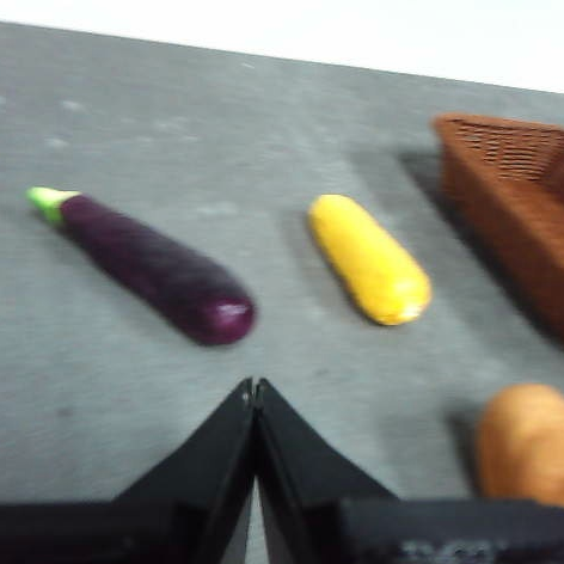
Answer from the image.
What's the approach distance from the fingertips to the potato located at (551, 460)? ~3.5in
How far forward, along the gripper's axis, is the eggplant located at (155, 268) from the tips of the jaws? ~7.4in
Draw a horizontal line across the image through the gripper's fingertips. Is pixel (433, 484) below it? yes
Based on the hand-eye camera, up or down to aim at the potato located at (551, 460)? down
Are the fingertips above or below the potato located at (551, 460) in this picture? above
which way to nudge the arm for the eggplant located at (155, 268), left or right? left
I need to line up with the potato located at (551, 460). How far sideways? right 5.3in
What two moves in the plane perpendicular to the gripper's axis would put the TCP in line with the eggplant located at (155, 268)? left 2.3in; down 1.2in
